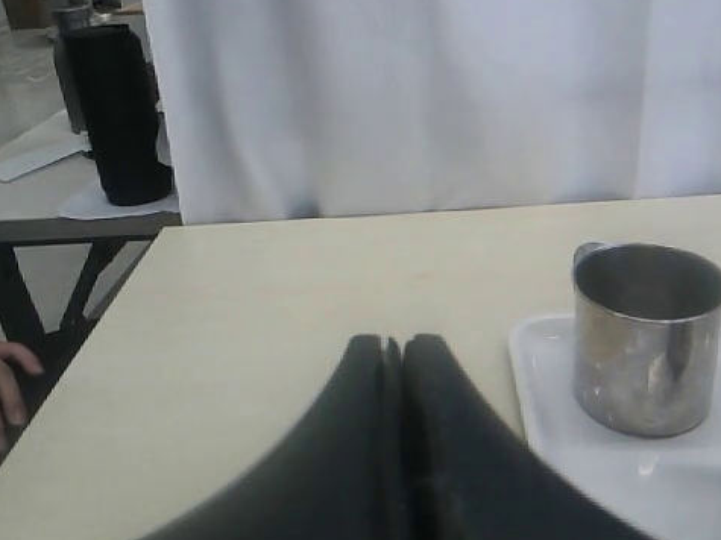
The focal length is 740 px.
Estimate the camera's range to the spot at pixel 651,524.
About 14.7 in.
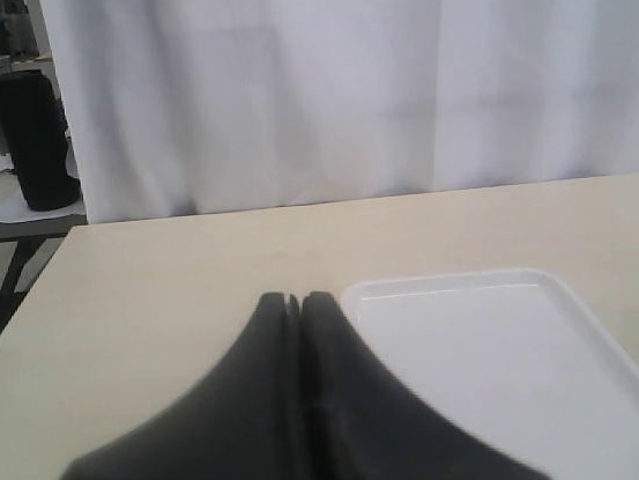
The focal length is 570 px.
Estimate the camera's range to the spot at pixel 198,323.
About 20.7 in.
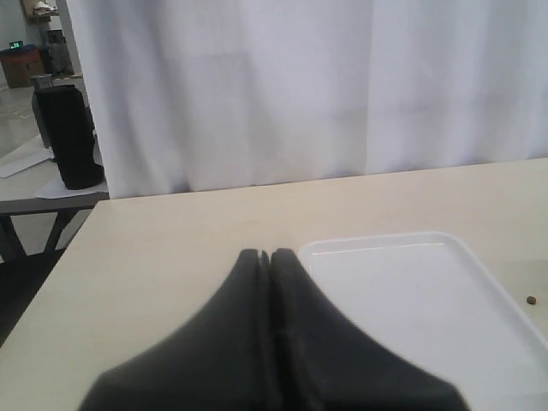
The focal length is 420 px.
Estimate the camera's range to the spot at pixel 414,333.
About 15.7 in.
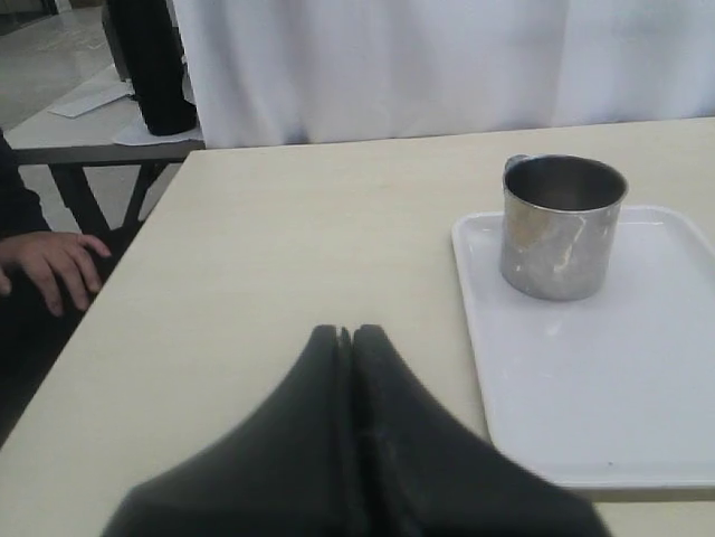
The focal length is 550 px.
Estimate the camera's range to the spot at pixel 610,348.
About 14.9 in.
